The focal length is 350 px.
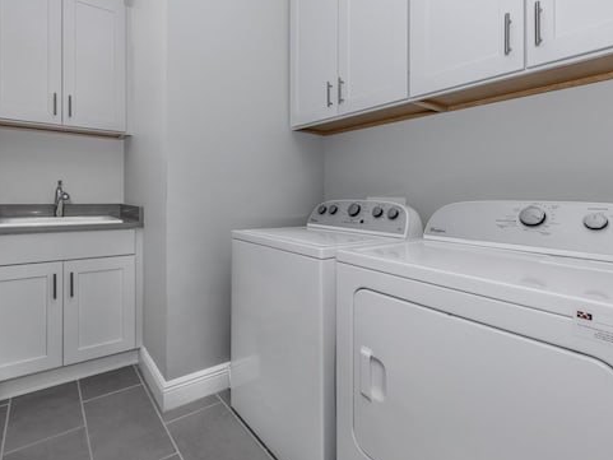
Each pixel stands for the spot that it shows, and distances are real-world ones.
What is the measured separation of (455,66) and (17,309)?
233 centimetres

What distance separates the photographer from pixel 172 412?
1.68 metres

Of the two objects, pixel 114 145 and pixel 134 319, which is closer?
pixel 134 319

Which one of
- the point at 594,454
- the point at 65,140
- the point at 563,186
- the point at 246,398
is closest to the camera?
the point at 594,454

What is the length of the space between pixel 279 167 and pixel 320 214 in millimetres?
387

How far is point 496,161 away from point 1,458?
2.30 m

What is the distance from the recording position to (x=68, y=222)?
217 cm

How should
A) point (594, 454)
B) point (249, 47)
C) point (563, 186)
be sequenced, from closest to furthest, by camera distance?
1. point (594, 454)
2. point (563, 186)
3. point (249, 47)

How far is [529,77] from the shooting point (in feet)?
3.89

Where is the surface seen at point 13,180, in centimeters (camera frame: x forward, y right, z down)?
(223, -188, -32)

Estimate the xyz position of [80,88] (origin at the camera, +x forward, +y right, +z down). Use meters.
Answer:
(2.22, -1.44, -0.90)

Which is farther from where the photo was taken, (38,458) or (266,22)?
(266,22)

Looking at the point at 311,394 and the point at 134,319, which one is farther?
the point at 134,319

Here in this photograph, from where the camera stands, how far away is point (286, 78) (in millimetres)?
2062

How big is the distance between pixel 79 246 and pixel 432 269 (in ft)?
6.36

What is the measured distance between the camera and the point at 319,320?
1.14 m

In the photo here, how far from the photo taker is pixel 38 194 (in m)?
2.31

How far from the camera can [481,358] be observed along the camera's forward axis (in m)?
0.74

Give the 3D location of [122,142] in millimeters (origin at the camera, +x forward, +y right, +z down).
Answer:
(2581, -1356, -647)

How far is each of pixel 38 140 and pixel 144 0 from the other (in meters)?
1.15

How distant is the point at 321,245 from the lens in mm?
1185

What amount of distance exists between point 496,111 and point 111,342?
91.6 inches

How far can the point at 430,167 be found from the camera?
169cm
